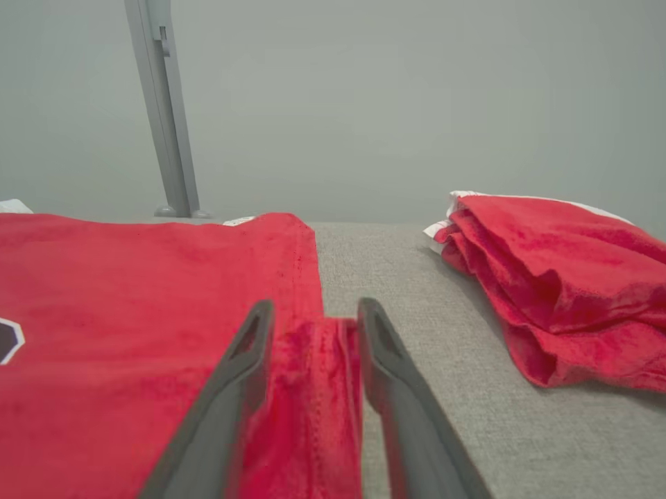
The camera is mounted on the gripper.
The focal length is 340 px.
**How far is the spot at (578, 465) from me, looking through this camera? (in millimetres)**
124 mm or so.

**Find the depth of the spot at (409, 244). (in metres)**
Roughly 0.274 m from the viewpoint.

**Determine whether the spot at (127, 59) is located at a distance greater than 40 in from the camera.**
no

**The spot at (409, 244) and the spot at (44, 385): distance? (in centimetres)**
I get 23.7 cm.

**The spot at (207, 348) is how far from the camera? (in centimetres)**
15.7 cm or so.

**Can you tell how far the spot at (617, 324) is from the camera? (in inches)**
Around 6.4 in.

